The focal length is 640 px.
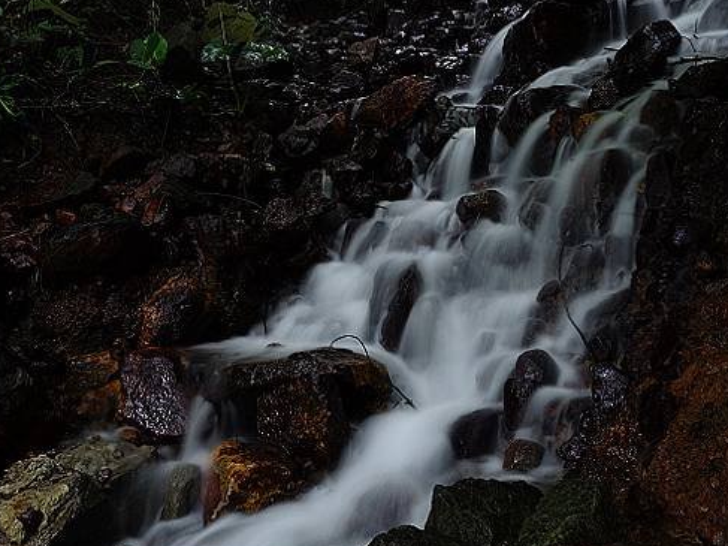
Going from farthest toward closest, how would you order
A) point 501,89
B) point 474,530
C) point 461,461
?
point 501,89
point 461,461
point 474,530

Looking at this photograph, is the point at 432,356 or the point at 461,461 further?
the point at 432,356

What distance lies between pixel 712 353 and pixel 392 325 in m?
2.54

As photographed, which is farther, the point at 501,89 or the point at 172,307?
the point at 501,89

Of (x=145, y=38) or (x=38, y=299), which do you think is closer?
(x=38, y=299)

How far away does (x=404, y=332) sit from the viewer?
5.07 meters

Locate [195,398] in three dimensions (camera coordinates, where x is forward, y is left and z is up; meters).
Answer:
(4.54, 1.18, -0.88)

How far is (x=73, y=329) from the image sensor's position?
18.1 ft

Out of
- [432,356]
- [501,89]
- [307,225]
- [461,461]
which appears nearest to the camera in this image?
[461,461]

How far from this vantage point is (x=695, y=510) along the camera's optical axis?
261 cm

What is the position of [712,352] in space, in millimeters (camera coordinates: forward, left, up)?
(3044, -1683, -383)

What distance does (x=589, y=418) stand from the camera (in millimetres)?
3291

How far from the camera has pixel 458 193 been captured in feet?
21.1

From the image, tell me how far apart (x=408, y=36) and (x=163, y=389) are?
284 inches

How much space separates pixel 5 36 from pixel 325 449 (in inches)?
259

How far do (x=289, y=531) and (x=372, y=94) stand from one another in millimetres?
5718

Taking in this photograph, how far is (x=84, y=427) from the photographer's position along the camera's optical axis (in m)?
4.60

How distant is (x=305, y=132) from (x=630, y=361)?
482 centimetres

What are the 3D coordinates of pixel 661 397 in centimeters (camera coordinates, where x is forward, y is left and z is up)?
(308, -145, -60)

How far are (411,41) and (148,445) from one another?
24.3 feet

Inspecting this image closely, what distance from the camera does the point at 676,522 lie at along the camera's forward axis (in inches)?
104

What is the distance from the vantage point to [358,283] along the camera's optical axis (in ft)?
19.1

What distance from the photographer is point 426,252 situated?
18.6 ft
